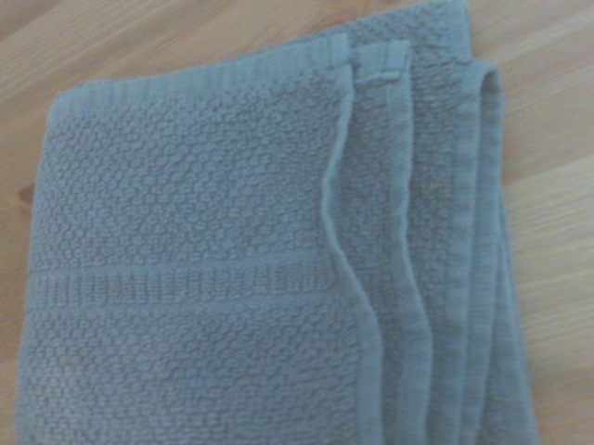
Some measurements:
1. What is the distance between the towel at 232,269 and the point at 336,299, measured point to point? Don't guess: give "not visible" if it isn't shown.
~42mm.
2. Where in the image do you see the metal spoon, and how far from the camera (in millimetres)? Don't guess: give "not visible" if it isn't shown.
not visible
